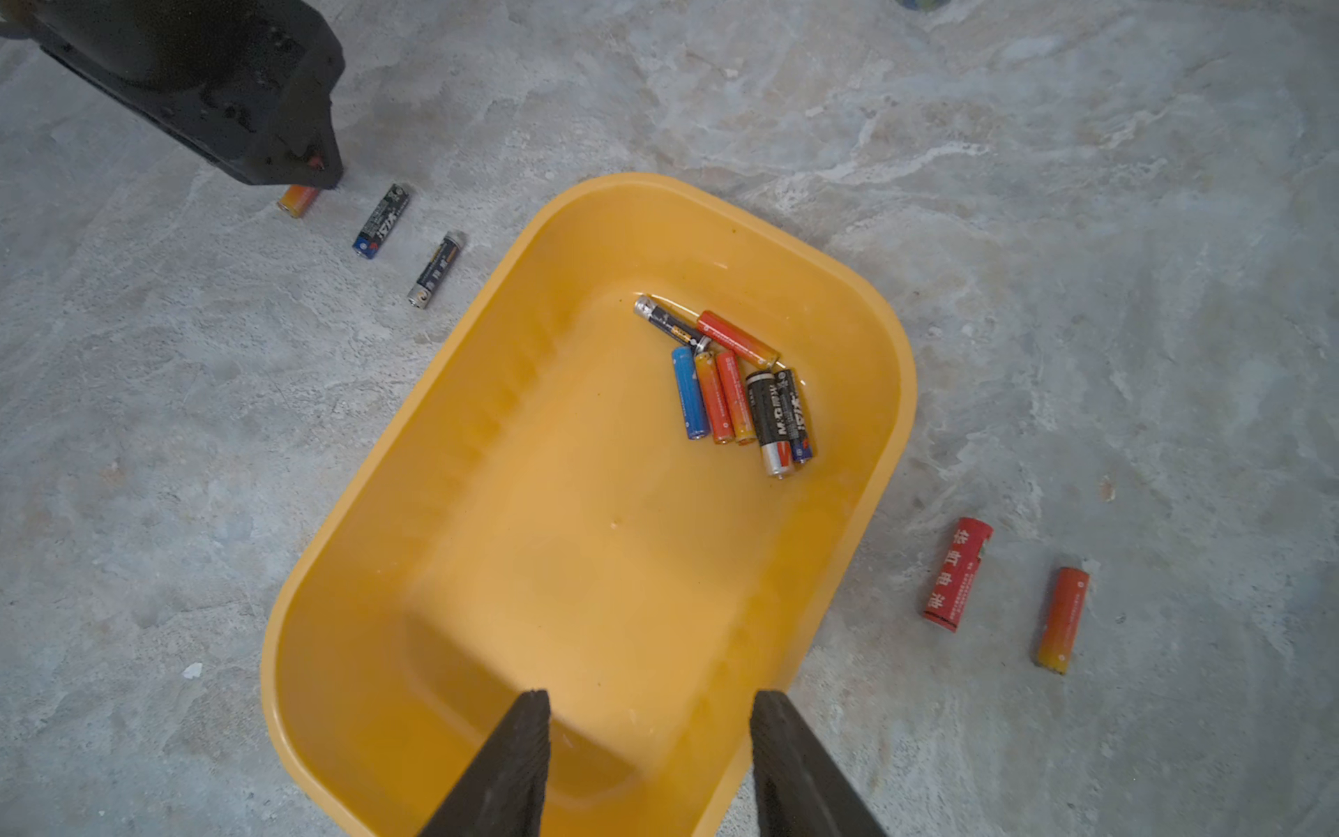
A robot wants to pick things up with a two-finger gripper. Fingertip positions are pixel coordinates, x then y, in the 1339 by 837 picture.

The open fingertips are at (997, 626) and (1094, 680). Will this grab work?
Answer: Yes

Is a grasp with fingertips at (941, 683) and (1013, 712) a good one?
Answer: No

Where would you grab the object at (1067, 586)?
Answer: [[1019, 602], [1091, 635]]

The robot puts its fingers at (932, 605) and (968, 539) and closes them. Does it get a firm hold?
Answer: No

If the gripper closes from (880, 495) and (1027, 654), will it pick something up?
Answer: No

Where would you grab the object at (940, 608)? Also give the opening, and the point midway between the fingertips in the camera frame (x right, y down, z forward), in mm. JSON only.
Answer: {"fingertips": [[915, 552], [987, 591]], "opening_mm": 34, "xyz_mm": [141, 56, 218]}

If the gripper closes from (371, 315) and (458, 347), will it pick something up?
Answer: No

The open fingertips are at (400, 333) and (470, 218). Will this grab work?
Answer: Yes

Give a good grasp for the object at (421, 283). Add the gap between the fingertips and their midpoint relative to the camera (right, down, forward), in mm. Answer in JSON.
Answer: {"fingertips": [[416, 264], [460, 287]], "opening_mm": 31, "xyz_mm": [-120, -89, 269]}

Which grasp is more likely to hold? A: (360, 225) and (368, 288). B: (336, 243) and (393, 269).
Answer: B

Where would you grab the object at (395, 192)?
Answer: [[365, 215], [404, 236]]

